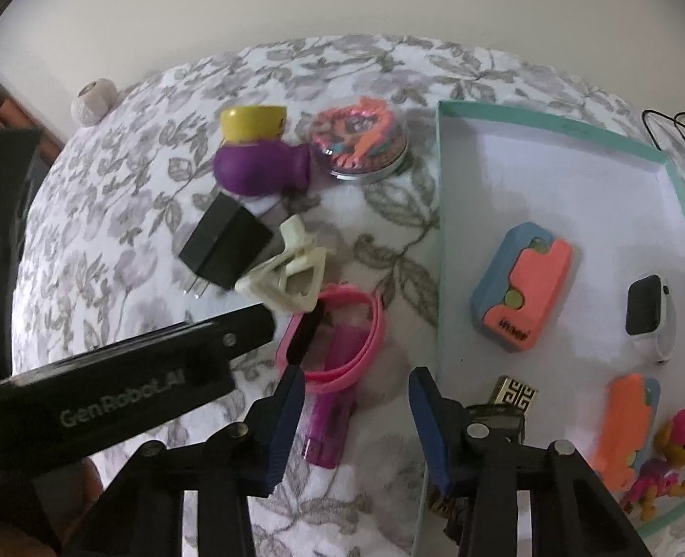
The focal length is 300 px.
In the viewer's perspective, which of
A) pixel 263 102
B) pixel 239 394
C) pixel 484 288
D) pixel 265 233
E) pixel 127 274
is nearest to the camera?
pixel 484 288

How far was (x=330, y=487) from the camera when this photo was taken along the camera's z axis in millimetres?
139

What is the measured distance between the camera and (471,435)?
0.221 ft

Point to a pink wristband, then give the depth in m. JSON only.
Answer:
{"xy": [348, 331], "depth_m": 0.160}

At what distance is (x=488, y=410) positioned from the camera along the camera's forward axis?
0.110 metres

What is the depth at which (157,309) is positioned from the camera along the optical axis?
0.203m

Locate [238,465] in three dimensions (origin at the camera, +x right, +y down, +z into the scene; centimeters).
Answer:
(-2.7, 4.8, 6.3)

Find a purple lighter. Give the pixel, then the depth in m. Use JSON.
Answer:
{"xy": [327, 424], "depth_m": 0.144}

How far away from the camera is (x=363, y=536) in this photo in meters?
0.124

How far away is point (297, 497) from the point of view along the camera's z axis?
14.0cm

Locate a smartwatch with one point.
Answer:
(647, 311)

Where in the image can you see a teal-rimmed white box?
(439,223)

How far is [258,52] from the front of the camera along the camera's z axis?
319 millimetres

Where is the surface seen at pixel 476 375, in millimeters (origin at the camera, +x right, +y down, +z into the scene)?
(71, 51, 143)

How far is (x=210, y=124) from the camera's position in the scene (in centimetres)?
27.1

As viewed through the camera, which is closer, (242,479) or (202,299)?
(242,479)

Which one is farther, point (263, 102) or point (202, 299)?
point (263, 102)

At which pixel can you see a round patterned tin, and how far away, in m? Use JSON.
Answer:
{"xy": [359, 144], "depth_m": 0.181}

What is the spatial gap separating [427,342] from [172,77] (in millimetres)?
548

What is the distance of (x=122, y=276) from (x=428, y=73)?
1.129 feet

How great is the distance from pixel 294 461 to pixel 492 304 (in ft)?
0.454

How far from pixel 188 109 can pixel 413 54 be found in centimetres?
27.2
